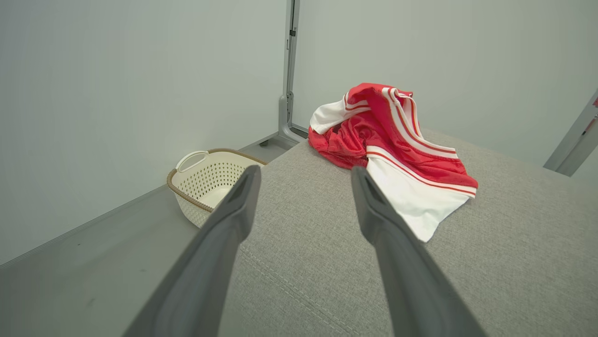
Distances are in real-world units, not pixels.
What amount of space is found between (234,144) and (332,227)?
683 mm

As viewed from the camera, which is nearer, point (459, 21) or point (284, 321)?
point (284, 321)

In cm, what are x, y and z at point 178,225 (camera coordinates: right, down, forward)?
(-37.5, 20.2, 70.4)

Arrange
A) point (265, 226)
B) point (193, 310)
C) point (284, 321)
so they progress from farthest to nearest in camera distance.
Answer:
point (265, 226) → point (284, 321) → point (193, 310)

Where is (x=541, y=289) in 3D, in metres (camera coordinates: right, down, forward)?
(0.242, 0.128, 0.212)

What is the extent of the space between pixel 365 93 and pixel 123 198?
2.205 ft

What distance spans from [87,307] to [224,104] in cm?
63.7

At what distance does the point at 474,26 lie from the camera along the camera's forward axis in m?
0.631

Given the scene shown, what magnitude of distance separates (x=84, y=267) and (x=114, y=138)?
35.3 cm

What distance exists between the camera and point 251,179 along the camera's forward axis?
0.308 ft

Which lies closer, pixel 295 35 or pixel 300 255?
pixel 300 255

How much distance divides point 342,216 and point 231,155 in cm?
57.2

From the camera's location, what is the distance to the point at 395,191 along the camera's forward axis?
0.287 meters

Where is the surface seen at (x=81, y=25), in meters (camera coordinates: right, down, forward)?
(-0.420, -0.262, 0.416)

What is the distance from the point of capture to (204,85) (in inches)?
26.71

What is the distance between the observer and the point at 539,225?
10.86 inches

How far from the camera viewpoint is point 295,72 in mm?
1048

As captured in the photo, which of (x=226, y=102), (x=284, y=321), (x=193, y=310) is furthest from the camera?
(x=226, y=102)

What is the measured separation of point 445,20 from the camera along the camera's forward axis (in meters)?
0.665

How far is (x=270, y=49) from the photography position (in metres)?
0.833

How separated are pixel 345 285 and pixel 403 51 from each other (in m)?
0.792

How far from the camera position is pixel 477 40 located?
0.640 meters

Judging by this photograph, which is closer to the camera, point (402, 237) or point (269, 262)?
point (402, 237)
